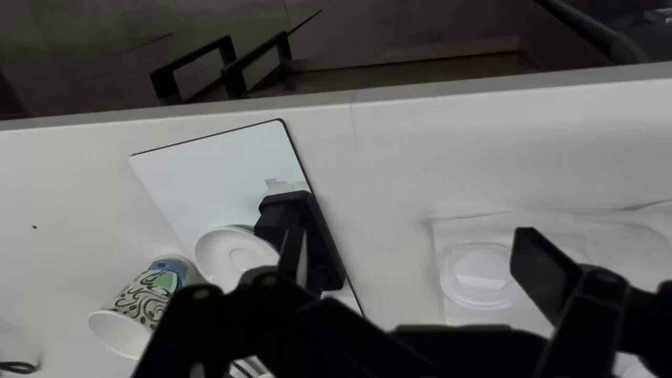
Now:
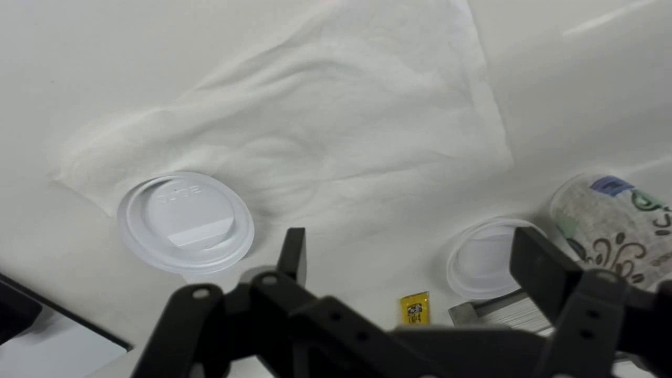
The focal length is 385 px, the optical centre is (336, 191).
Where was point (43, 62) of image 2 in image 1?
[477, 167]
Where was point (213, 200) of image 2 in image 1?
[505, 269]
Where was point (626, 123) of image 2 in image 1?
out of view
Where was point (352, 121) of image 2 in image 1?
[637, 262]
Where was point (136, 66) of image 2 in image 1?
[528, 187]
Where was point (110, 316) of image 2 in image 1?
[371, 302]
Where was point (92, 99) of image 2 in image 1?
[485, 193]
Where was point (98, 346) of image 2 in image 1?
hidden
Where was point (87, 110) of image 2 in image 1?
[476, 196]
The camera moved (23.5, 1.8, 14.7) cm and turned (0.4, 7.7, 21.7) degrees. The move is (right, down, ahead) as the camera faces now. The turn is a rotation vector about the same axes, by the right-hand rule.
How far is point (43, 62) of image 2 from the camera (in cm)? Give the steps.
In image 1: (477, 167)
Lens distortion: small
With the camera's turn undone = (477, 167) rotated by (-0.4, -7.7, -21.7) degrees = (404, 131)
Shift in x = 404 − 43 = 361 px
Pixels from centre = 404 − 336 = 68 px
Depth = (focal length × move right − pixels from centre × move ahead) ÷ shift = (385 × 23.5 − 68 × 14.7) ÷ 361 = (9047.5 − 999.6) ÷ 361 = 8047.9 ÷ 361 = 22.3 cm
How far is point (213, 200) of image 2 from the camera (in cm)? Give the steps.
In image 1: (505, 269)
Lens distortion: small
With the camera's turn undone = (505, 269) rotated by (-0.4, -7.7, -21.7) degrees = (464, 212)
Shift in x = 464 − 213 = 251 px
Pixels from centre = 464 − 336 = 128 px
Depth = (focal length × move right − pixels from centre × move ahead) ÷ shift = (385 × 23.5 − 128 × 14.7) ÷ 251 = (9047.5 − 1881.6) ÷ 251 = 7165.9 ÷ 251 = 28.5 cm
